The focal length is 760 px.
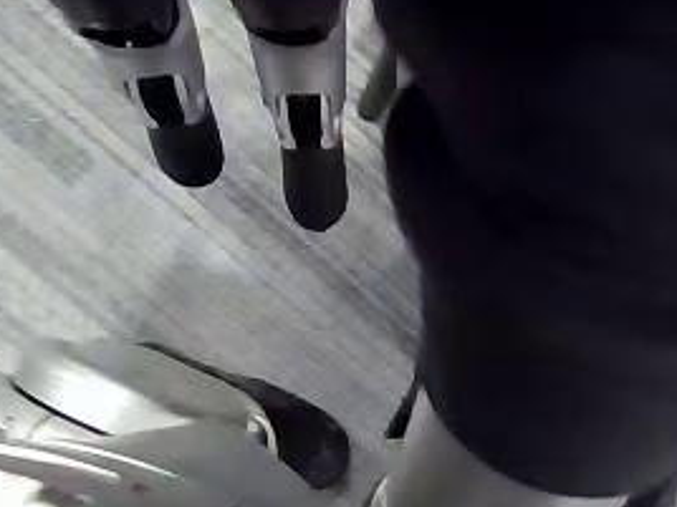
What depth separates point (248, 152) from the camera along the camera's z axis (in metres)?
0.629

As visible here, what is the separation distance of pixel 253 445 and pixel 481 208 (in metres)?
0.185

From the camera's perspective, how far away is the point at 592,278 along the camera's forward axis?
0.071 m

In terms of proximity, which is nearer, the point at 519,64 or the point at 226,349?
the point at 519,64

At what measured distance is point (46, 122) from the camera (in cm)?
60.2

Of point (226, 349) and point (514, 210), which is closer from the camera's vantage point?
point (514, 210)

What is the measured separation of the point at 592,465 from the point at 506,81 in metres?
0.055

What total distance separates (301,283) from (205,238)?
83 mm

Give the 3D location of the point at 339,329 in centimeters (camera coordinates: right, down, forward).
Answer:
(0.2, 6.3, 62.4)

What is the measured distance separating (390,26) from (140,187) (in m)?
0.560

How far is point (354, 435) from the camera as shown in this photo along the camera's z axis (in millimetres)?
616

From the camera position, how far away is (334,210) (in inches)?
9.09

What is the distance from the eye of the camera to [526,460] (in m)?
0.097

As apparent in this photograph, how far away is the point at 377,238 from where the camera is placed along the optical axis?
641 millimetres

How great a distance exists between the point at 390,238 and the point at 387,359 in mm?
102

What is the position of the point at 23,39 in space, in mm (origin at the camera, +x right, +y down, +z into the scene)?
(-231, -157, 608)

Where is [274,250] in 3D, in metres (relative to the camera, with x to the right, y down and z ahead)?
(-0.051, -0.001, 0.622)

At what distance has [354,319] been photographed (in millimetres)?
628

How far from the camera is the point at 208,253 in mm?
612

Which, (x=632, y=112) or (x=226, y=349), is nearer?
(x=632, y=112)

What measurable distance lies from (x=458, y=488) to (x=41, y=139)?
1.832 ft
